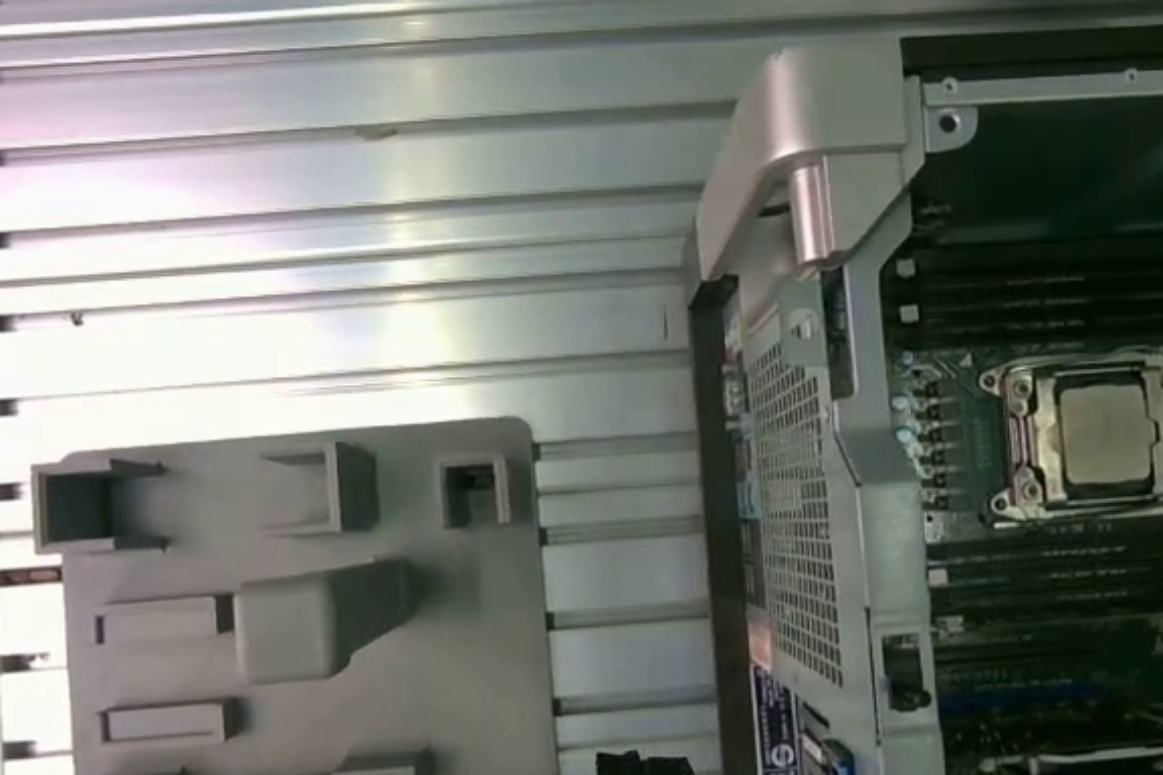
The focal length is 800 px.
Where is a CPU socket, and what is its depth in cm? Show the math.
Pixel: (1095, 424)
Opposite edges: (1088, 356), (1101, 515)
Size in pixels = √((1101 - 1088)² + (515 - 356)²) = 160 px
Physical size ≈ 7.2 cm
Depth = focal length · physical size / size in pixels = 800 · 7.2 / 160 = 36.0 cm
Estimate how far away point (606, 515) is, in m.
0.375
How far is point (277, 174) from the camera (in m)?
0.379
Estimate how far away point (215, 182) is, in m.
0.379
